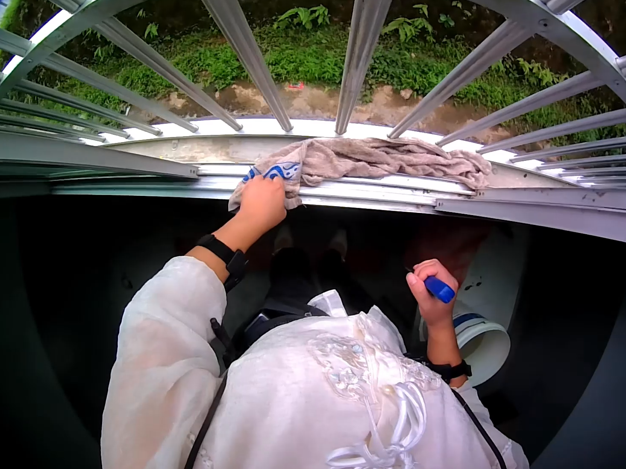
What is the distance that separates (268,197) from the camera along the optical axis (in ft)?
1.339

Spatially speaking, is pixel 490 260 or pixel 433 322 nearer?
pixel 433 322

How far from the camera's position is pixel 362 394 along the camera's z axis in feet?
0.647

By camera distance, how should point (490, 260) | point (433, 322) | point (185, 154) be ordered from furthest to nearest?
point (490, 260)
point (185, 154)
point (433, 322)

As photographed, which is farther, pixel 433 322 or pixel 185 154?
pixel 185 154

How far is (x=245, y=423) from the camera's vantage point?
0.147 m

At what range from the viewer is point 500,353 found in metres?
0.851

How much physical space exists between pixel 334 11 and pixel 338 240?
1.823 m

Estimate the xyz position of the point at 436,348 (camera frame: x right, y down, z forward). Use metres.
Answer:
(0.185, 0.177, 0.342)

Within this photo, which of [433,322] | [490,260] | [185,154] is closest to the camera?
[433,322]

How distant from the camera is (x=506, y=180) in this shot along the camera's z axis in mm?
511

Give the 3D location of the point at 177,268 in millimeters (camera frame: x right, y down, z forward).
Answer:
(-166, 42, 289)

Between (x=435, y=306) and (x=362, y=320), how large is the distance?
107 millimetres

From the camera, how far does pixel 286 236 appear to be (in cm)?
124.2

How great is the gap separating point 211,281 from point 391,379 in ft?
0.774

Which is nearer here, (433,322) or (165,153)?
(433,322)

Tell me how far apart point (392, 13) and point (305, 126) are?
6.310 feet

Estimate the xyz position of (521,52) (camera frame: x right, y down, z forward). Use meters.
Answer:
(1.747, -1.552, 1.266)

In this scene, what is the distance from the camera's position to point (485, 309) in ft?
3.641

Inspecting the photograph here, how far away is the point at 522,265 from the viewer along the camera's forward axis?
1032 mm

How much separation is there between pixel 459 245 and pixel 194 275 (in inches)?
43.81

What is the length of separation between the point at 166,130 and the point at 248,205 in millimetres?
336

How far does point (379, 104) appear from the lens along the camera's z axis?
1809 mm
